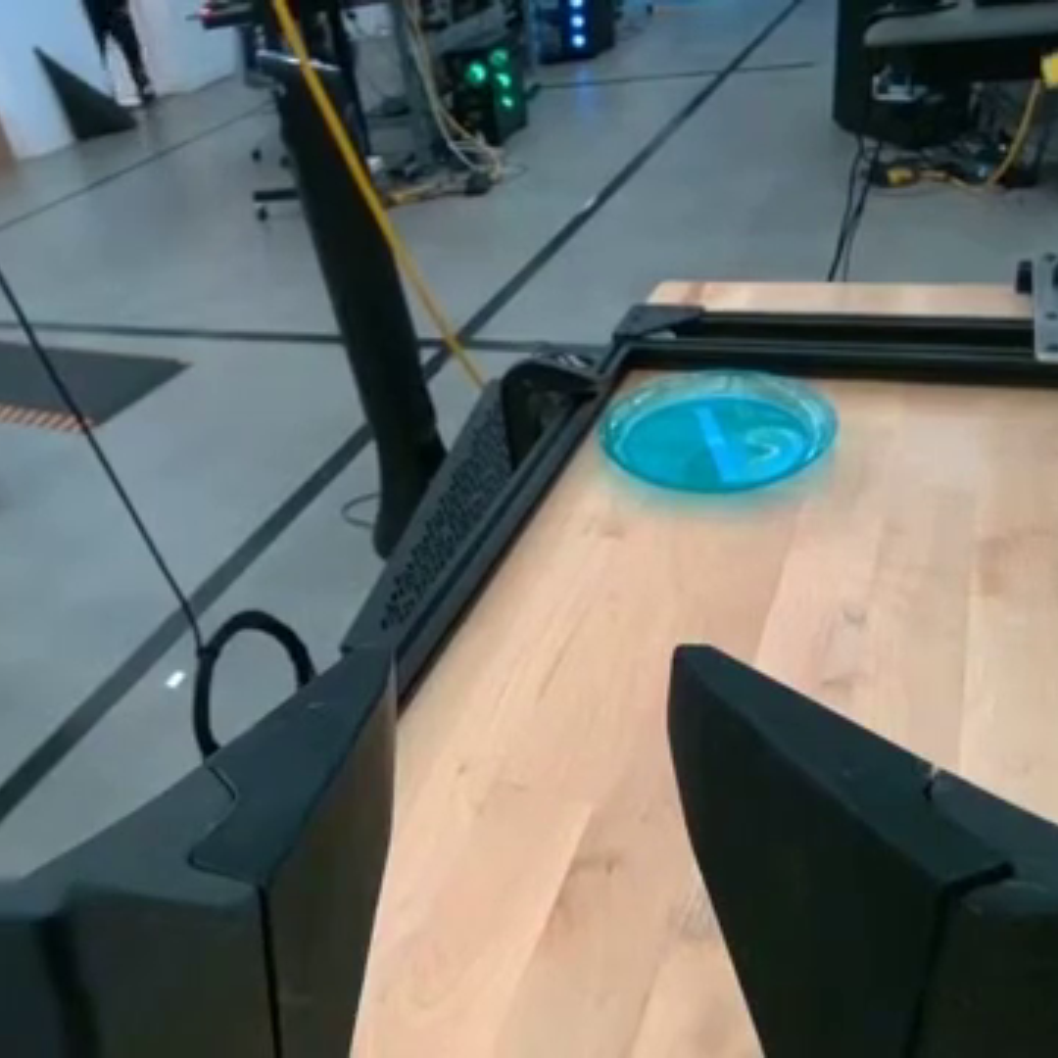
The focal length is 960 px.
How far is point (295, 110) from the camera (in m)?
1.55
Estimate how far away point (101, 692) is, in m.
1.93
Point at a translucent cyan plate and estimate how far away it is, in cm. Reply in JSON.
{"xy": [718, 430], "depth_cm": 65.8}
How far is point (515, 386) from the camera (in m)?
0.73
